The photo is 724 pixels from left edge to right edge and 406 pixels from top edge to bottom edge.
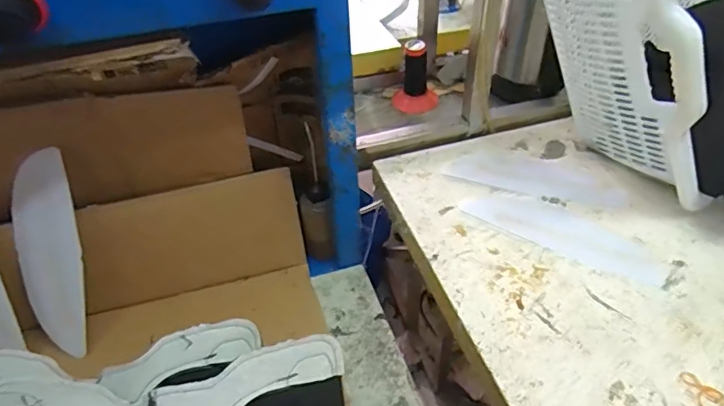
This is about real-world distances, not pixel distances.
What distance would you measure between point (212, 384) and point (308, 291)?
27.2 cm

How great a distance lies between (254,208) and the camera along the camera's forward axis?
608 millimetres

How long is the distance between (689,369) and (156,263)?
547 mm

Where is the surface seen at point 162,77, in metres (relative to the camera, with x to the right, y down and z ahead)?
(-0.187, -0.118, 0.486)

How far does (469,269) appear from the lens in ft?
1.79

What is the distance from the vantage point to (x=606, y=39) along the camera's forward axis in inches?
20.82

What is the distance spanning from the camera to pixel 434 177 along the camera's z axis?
658 mm

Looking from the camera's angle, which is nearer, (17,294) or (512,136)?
(17,294)

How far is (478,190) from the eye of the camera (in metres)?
0.64

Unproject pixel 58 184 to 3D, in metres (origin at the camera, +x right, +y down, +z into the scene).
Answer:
(-0.297, -0.018, 0.506)

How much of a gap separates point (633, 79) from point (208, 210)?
0.48 m

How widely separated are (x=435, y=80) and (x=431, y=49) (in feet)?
0.16

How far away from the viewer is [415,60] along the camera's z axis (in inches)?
30.06

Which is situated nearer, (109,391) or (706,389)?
(109,391)

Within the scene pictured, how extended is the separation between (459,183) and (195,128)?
32.0 centimetres

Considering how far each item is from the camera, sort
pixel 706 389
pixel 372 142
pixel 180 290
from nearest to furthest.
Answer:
1. pixel 706 389
2. pixel 180 290
3. pixel 372 142

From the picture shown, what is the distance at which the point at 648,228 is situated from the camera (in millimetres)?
575

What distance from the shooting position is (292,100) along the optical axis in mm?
578

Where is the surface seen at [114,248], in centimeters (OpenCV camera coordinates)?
(-27.4, 5.1, 57.4)

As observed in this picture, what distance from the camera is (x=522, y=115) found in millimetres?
730

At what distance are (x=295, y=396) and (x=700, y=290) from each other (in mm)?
416

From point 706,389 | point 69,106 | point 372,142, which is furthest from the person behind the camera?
point 372,142

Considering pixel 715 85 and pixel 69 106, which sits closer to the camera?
pixel 69 106
